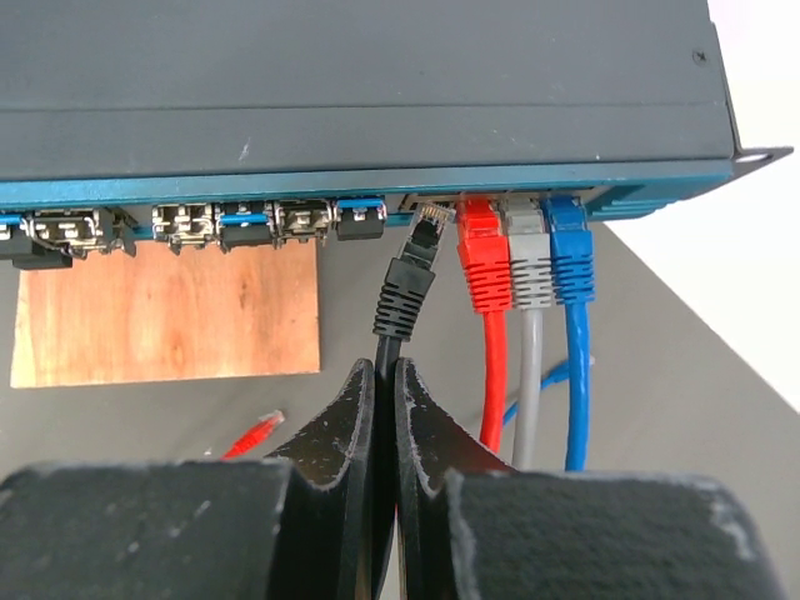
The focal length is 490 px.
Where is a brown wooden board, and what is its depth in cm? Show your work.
Position in the image: (159, 315)
Edges: (17, 318), (316, 303)
Apparent size = √((316 - 17)² + (318 - 303)²) = 299 px
True size ≈ 22.2 cm
Depth = focal length × true size / apparent size = 490 × 22.2 / 299 = 36.4 cm
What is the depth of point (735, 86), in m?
0.144
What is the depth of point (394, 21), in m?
0.126
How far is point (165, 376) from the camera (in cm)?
37.4
